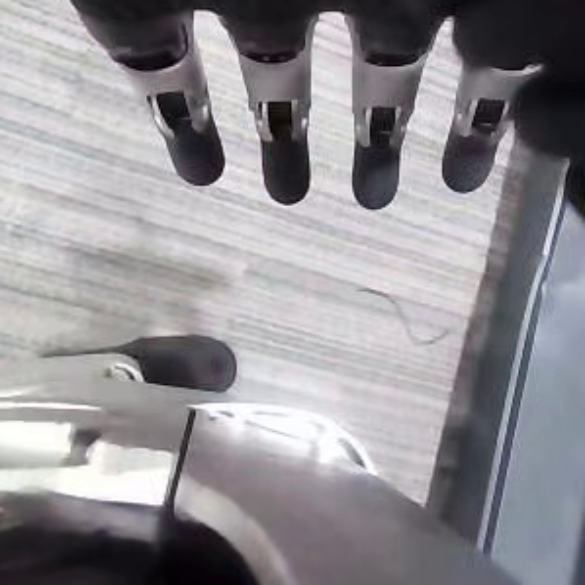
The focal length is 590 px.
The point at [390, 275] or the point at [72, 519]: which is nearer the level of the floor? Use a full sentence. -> Of the point at [390, 275] and the point at [72, 519], the point at [390, 275] is lower.
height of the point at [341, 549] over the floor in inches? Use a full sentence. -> Relative to the floor, the height of the point at [341, 549] is 19.4 inches.
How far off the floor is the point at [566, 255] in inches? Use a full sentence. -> Relative to the floor, the height of the point at [566, 255] is 5.0 inches.
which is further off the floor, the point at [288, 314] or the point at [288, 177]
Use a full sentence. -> The one that's higher is the point at [288, 177].
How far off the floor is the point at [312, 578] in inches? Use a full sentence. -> The point at [312, 578] is 19.6 inches above the floor.
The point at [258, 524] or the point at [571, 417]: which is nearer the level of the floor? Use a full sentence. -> Of the point at [258, 524] and the point at [571, 417], the point at [571, 417] is lower.
